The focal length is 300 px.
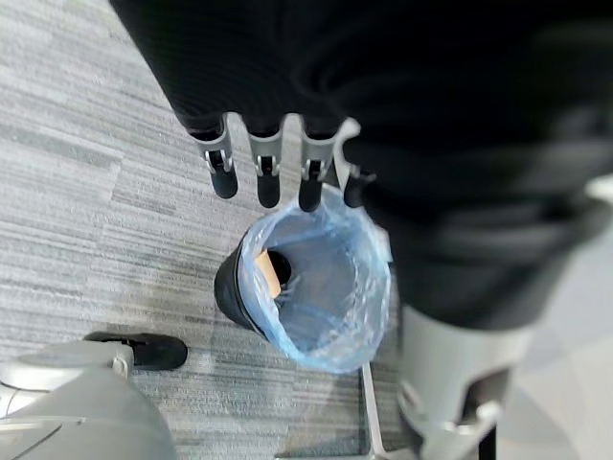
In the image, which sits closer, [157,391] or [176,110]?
[176,110]

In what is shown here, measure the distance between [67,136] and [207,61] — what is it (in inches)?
26.71

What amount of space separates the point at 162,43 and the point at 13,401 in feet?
1.146

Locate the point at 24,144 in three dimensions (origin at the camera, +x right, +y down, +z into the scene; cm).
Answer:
(-51.3, -18.4, 52.8)

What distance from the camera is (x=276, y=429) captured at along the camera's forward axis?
0.641 m

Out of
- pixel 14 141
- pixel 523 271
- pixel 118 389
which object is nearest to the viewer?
pixel 523 271

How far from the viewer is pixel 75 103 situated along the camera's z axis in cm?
57.2

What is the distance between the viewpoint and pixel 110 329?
540mm

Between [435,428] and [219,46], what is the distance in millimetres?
98

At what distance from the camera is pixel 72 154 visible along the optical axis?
21.93 inches

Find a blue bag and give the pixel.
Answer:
[330,277]

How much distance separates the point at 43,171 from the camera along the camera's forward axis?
1.754ft

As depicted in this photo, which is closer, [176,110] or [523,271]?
[523,271]

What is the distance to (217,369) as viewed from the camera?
1.993ft

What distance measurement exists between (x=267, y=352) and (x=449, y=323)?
0.646 metres

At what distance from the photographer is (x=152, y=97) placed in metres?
0.632

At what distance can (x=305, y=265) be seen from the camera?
580 millimetres

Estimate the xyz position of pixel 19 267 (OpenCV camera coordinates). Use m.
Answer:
(-0.492, 0.034, 0.500)
